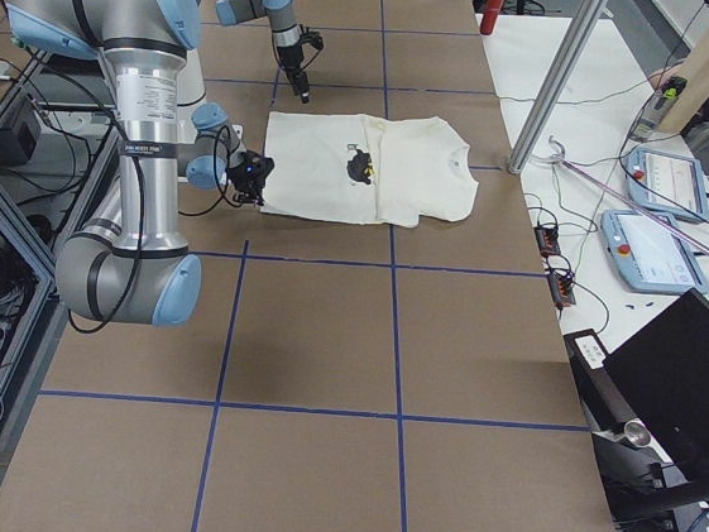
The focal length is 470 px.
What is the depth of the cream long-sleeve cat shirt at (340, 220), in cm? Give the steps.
Actual size ≈ 43.4 cm
Edge pixels: (263, 212), (416, 228)
Size in pixels = sqrt((416 - 263)^2 + (228 - 212)^2) = 154 px
Depth = focal length * actual size / size in pixels = 470 * 43.4 / 154 = 132.5 cm
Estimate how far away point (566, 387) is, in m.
1.05
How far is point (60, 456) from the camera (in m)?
0.96
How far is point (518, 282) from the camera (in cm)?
121.7
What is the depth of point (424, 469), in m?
0.95
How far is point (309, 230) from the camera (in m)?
1.32
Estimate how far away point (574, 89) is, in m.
1.90
